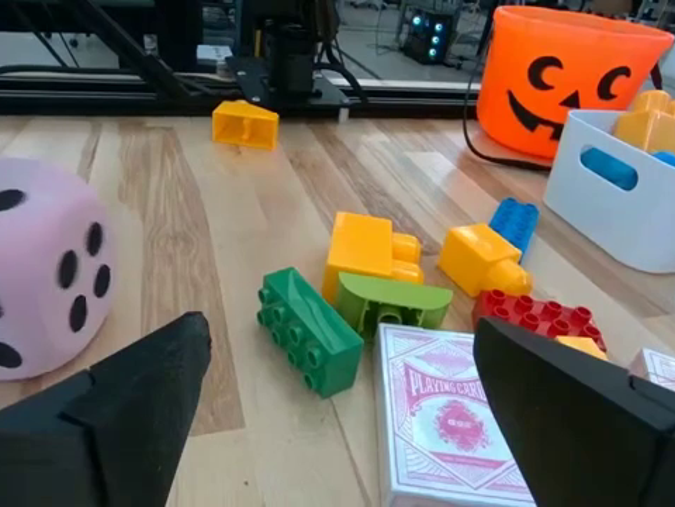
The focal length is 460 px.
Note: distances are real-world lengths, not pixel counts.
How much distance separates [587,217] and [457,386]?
0.249m

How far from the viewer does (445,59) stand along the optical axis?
427.0 cm

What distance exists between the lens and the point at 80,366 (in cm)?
21.4

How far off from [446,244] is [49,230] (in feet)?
0.779

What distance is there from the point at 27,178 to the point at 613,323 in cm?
34.4

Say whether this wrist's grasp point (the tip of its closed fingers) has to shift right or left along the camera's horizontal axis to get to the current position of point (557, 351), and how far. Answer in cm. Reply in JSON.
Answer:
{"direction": "right", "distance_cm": 3.9}

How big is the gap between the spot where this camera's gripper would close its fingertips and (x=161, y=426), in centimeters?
4.7

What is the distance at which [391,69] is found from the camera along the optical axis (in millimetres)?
3949

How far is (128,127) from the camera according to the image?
0.460 metres

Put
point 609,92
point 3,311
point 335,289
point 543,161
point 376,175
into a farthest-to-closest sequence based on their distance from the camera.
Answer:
1. point 543,161
2. point 609,92
3. point 376,175
4. point 335,289
5. point 3,311

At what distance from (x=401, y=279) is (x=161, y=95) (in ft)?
1.210

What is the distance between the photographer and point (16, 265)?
167 mm

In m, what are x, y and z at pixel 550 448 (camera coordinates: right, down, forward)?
(0.037, 0.034, 0.082)

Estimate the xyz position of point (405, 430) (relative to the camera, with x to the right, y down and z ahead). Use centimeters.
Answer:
(2.8, 7.5, 19.5)

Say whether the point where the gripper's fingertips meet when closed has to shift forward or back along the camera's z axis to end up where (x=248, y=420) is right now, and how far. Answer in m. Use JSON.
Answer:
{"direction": "forward", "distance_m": 0.096}

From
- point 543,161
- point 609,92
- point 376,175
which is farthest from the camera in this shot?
point 543,161

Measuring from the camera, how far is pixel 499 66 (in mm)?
514

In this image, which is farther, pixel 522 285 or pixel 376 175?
pixel 376 175

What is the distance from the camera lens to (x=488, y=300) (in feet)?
0.905

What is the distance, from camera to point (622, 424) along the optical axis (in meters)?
0.067

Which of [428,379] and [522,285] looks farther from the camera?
[522,285]

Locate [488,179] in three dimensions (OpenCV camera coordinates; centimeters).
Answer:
(15.1, -7.4, 47.5)

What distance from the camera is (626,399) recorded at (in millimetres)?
69

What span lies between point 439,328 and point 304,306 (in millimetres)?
92

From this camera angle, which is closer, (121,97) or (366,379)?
(366,379)

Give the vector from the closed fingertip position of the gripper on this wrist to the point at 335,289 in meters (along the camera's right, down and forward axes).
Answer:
(-0.003, 0.002, 0.157)

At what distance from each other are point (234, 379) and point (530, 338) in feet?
0.536
